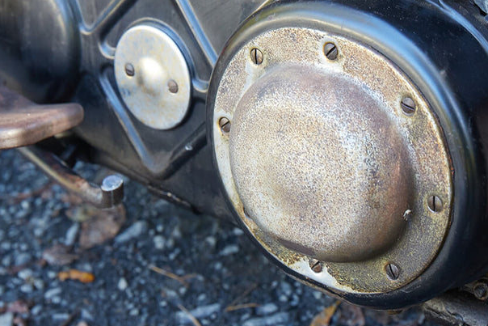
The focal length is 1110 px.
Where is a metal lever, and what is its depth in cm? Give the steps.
Position in the image: (75, 180)
Edges: (18, 150), (121, 201)
Span in the image = √((121 − 18)² + (201 − 150)²) = 115 px
Physical span ≈ 10.7 cm
Depth = focal length × physical span ÷ span in the image = 1110 × 10.7 ÷ 115 = 103.3 cm
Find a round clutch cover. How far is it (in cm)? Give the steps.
Position in the image: (331, 158)
Edges: (251, 40), (414, 277)
Span in the image = √((414 − 251)² + (277 − 40)²) = 288 px
Physical span ≈ 21.5 cm
Depth = focal length × physical span ÷ span in the image = 1110 × 21.5 ÷ 288 = 82.9 cm
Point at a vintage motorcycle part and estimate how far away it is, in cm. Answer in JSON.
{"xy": [305, 19], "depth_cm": 83.1}
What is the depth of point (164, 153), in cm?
102.2
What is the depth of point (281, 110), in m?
0.837
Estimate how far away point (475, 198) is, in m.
0.780
